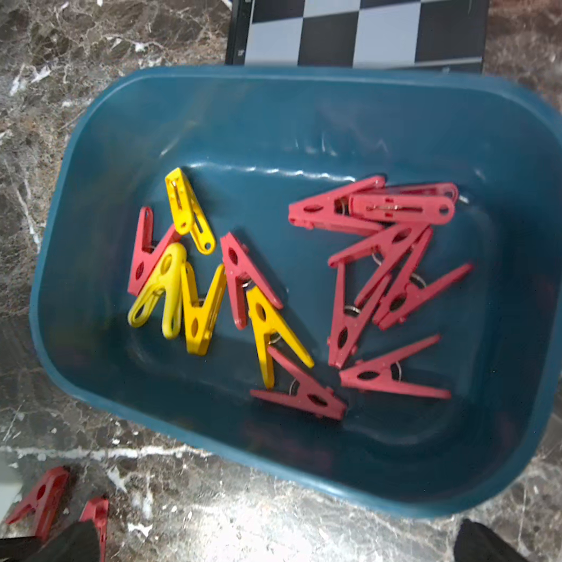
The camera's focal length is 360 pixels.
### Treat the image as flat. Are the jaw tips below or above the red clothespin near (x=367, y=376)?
Below.

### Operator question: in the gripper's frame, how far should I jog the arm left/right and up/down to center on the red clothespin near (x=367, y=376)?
5.0 centimetres to the right; 2.2 centimetres down.

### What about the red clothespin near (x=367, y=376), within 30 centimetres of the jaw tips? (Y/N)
Y.

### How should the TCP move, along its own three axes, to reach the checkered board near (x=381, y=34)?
5.6 centimetres to the right; 13.4 centimetres up; 17.8 centimetres forward.

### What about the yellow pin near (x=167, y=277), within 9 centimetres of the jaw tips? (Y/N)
N.

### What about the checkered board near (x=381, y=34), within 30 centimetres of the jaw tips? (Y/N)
Y.

